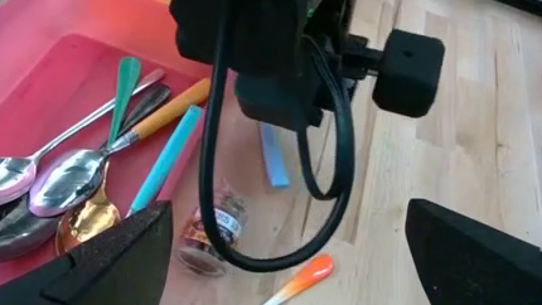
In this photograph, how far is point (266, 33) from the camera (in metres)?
0.172

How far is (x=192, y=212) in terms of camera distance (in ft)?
1.073

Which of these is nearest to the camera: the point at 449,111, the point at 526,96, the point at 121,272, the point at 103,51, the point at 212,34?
the point at 121,272

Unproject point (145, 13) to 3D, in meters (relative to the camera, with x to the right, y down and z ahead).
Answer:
(-0.112, -0.125, 0.358)

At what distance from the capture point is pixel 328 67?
22.4cm

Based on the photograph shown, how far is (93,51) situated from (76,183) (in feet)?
0.497

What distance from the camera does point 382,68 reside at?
27.1 centimetres

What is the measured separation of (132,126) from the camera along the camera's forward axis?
13.77 inches

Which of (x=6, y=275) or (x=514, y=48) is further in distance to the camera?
(x=514, y=48)

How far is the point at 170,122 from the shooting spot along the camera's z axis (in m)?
0.363

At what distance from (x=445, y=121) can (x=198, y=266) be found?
303 mm

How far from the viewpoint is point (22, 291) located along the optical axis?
0.194ft

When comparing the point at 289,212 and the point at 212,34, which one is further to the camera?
the point at 289,212

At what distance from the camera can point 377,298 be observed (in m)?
0.324

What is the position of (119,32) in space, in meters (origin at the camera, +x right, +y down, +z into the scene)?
(-0.145, -0.115, 0.380)

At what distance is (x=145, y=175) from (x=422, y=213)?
0.882 ft

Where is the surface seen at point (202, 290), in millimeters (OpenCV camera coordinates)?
(-50, 100, 297)

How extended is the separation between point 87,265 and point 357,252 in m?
0.297

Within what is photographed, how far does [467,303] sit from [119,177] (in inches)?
11.46

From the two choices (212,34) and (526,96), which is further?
(526,96)

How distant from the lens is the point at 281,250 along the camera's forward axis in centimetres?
32.7

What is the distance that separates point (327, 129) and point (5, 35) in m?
0.309

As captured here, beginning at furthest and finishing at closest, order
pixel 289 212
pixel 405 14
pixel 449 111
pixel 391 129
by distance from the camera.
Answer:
pixel 405 14, pixel 449 111, pixel 391 129, pixel 289 212
